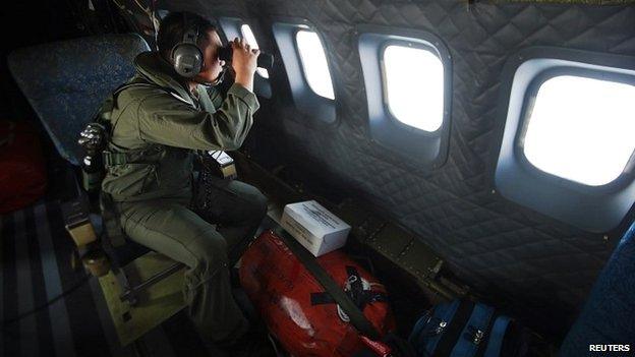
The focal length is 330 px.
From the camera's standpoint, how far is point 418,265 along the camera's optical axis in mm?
2650

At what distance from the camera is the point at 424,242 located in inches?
112

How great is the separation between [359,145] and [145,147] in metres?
1.71

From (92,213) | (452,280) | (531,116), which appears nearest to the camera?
(531,116)

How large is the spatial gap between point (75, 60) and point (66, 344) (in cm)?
227

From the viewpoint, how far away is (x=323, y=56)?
2.98 metres

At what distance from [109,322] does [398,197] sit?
2671 mm

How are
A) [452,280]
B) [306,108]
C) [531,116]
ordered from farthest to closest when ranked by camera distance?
1. [306,108]
2. [452,280]
3. [531,116]

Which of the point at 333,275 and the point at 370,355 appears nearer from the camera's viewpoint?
the point at 370,355

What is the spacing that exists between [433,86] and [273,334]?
212 centimetres

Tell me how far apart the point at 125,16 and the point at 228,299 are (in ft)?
14.4

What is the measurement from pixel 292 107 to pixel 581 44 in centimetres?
262

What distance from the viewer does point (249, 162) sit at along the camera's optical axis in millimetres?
4113

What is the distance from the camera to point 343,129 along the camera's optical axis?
299 cm

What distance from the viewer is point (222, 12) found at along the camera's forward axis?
3.12 m

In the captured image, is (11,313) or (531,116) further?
(11,313)

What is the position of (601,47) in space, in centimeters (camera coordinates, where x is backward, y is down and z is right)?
(-126, -51, 110)

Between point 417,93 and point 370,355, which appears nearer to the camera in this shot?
point 370,355

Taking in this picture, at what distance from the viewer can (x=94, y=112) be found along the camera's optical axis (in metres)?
2.78

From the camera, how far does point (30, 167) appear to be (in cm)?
394

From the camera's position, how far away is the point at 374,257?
2.85 meters

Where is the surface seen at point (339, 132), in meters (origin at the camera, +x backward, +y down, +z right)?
(-3.05, -0.43, 0.21)

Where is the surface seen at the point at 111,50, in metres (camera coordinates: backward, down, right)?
(-2.77, -1.09, -1.75)
